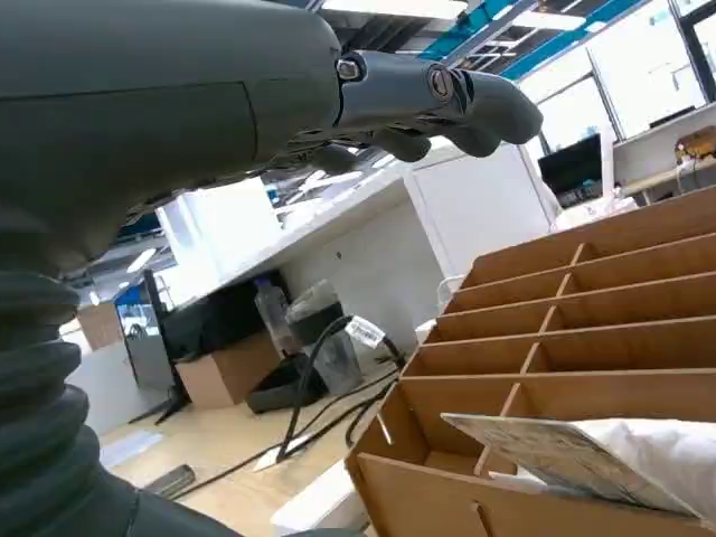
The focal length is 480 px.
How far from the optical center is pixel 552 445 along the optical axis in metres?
0.12

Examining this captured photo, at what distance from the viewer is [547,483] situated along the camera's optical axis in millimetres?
154

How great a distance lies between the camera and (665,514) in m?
0.12

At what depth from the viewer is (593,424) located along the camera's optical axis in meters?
0.17

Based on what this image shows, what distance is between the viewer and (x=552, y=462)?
131 mm

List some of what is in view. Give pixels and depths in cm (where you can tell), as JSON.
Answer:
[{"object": "rack", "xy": [623, 324]}, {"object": "card", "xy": [557, 453], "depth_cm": 12.2}]

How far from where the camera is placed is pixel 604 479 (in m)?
0.12

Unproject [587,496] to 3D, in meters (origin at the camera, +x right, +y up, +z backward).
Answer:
(0.071, -0.071, -0.140)

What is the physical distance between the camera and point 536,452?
0.13 m

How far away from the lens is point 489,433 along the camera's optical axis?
13.5 centimetres
